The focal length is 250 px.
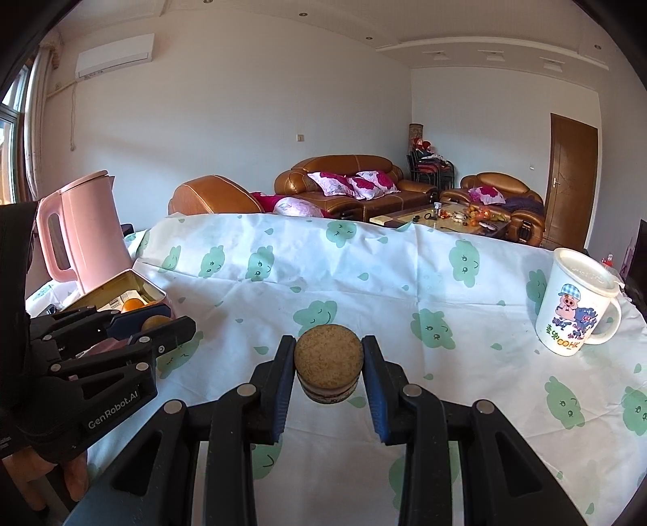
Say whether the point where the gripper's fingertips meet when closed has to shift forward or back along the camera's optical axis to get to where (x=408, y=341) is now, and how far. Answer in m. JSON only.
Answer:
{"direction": "forward", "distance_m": 0.098}

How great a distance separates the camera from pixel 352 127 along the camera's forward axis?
10.005ft

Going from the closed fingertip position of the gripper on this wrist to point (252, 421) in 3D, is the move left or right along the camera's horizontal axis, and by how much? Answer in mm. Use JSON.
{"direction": "left", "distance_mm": 25}

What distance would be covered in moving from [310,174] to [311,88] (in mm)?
1258

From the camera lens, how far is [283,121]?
7.927 ft

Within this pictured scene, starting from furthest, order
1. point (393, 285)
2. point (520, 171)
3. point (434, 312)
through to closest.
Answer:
1. point (520, 171)
2. point (393, 285)
3. point (434, 312)

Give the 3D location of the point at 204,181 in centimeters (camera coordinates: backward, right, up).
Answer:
(-129.2, -74.4, 59.2)

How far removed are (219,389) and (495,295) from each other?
0.331 metres

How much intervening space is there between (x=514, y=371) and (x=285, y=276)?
0.992ft

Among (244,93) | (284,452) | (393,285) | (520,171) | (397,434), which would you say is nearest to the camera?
(397,434)

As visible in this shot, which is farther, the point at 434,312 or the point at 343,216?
the point at 343,216

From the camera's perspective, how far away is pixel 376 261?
0.320 meters

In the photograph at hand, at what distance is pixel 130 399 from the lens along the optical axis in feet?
0.235

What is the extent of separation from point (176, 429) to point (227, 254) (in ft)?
1.179

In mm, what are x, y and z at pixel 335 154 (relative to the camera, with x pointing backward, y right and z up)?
(-3030, 112, 1657)

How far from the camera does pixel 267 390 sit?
3.13 inches

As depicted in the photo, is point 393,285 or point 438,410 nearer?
point 438,410

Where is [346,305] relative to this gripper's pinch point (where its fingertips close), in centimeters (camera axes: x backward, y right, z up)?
(-15.7, 2.2, 0.5)

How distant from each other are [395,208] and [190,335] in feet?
9.026

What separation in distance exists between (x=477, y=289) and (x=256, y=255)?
12.47 inches

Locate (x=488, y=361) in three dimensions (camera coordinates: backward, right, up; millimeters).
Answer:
(-192, 155, -79)

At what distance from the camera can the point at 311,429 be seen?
6.00 inches

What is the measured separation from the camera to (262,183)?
8.426ft

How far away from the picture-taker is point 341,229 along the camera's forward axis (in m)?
0.352

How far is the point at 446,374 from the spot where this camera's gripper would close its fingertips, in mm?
127

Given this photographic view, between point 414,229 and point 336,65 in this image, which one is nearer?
point 414,229

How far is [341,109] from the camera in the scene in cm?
282.8
